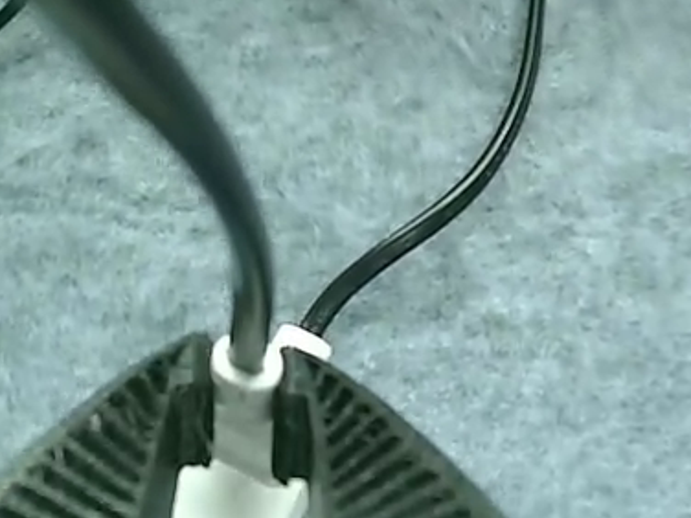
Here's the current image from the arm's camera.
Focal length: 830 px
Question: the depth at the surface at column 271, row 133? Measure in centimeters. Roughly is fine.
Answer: Approximately 20 cm.

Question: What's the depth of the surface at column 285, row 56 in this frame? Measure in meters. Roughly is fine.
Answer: Approximately 0.21 m.

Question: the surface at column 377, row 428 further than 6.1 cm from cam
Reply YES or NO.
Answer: YES.

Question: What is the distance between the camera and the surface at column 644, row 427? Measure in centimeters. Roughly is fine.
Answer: Approximately 17 cm.

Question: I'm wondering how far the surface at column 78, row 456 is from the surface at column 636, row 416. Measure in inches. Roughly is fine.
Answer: Approximately 4 in.

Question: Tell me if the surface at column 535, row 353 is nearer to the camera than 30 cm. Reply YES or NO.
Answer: YES.

